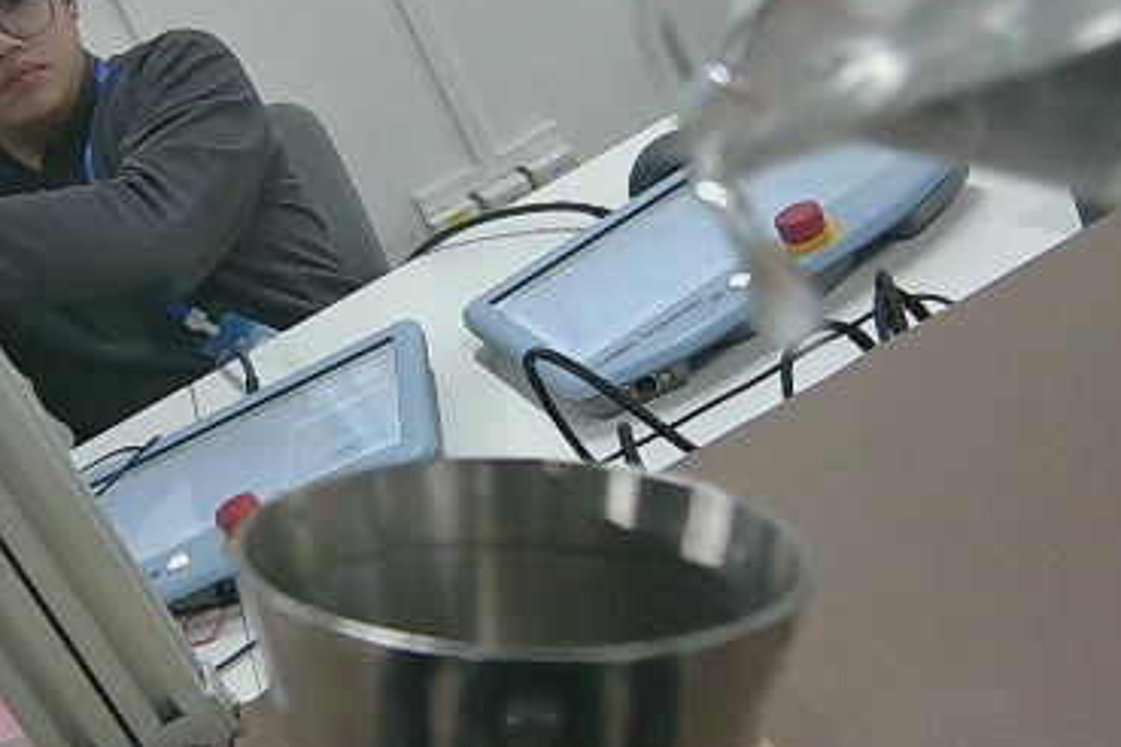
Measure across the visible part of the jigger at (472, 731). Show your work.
Real size ≈ 4.8 cm
Endpoints: (287, 731), (757, 731)
Size in pixels = 757 - 287 = 470 px
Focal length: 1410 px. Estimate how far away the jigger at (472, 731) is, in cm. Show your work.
Depth = focal length · real size / size in pixels = 1410 · 4.8 / 470 = 14.4 cm
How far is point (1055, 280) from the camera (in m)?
0.558
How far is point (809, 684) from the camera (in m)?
0.428
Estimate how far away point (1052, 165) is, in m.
0.211
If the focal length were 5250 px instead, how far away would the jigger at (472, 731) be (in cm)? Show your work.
Depth = focal length · real size / size in pixels = 5250 · 4.8 / 470 = 53.6 cm
